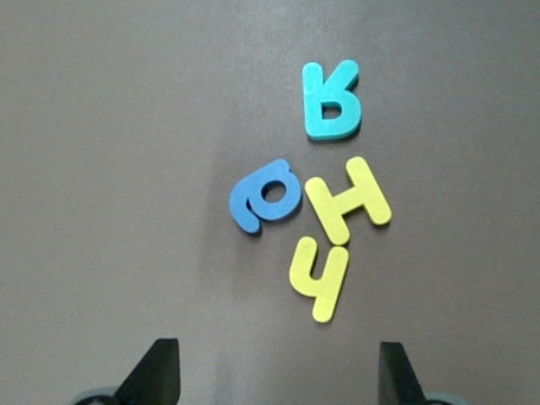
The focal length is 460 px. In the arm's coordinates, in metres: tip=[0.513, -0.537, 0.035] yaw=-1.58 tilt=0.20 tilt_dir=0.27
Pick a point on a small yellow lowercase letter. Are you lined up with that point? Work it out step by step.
Small yellow lowercase letter: pixel (321, 279)
Where the gripper would land: (290, 349)
Offset right in the image: about 0.015 m
Offset up in the image: about 0.031 m
Image right, in the arm's axes = (cos(yaw), sin(yaw)) = (cos(-1.58), sin(-1.58)) = (-0.009, -1.000)
Image up, in the arm's axes = (-sin(yaw), cos(yaw)) = (1.000, -0.009)
Move = offset right * image right + offset up * image up = 0.015 * (-0.009, -1.000) + 0.031 * (1.000, -0.009) = (0.031, -0.015) m
New position = tip + move = (0.513, -0.537) + (0.031, -0.015) = (0.544, -0.552) m
Length of the move = sqrt(0.031^2 + (-0.015)^2) = 0.034 m
Lined up (within 0.02 m)? 0.034 >= 0.02, so no
